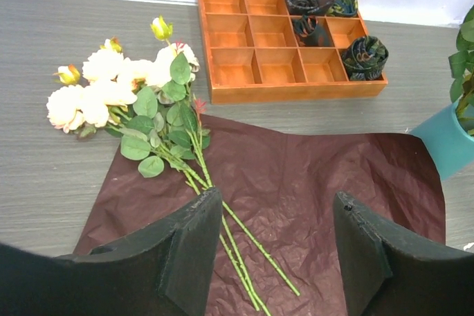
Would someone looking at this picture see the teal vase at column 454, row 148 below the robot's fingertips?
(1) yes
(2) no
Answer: (2) no
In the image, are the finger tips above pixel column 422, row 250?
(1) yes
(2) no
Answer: (1) yes
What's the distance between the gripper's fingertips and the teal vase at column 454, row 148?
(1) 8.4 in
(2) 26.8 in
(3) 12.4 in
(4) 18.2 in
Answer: (3) 12.4 in
